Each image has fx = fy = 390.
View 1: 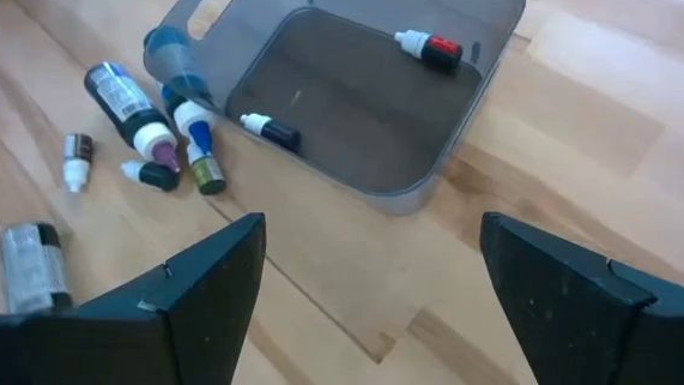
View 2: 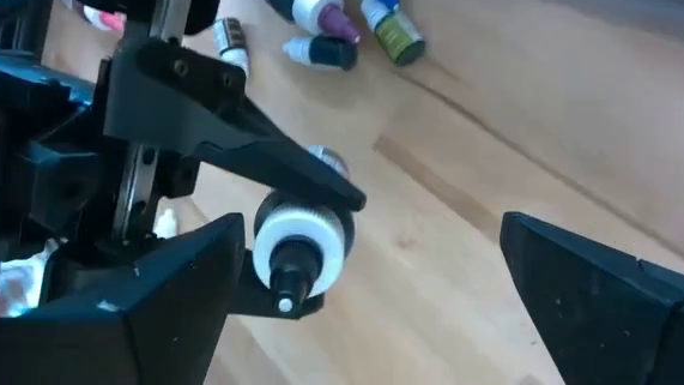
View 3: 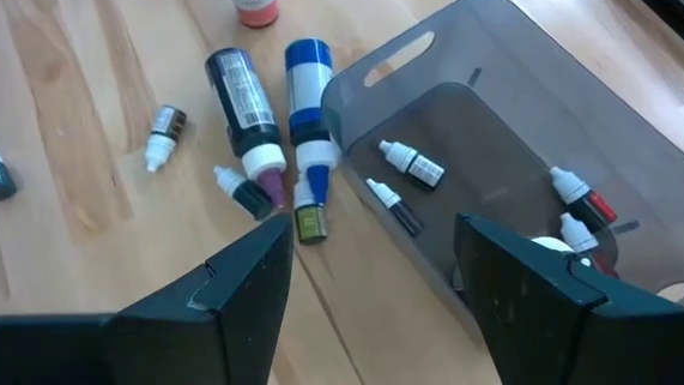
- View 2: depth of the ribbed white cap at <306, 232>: 112 millimeters
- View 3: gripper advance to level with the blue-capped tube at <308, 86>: 177 millimeters
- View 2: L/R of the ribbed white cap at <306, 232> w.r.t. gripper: Left
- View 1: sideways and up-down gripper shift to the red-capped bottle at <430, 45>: 47 millimeters to the right, then 40 millimeters up
